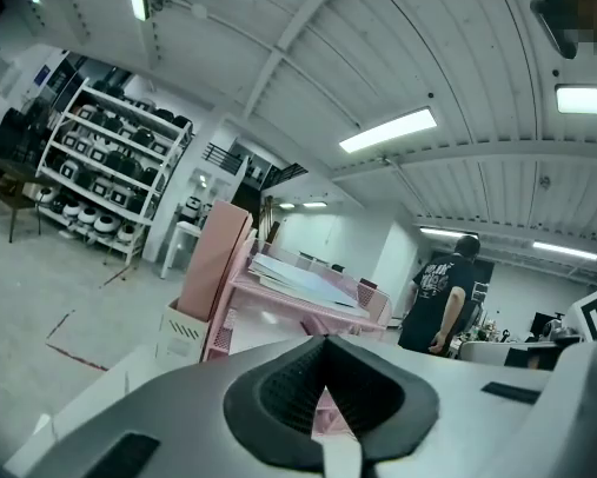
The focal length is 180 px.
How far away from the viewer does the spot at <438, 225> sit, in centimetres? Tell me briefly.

302 centimeters or so.

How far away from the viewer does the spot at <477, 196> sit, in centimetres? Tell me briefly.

189 centimeters or so.

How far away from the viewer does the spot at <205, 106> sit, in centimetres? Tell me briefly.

254 centimeters or so.

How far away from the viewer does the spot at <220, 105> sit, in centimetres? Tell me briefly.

248 centimeters or so.

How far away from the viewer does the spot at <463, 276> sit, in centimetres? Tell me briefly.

83 centimeters or so.

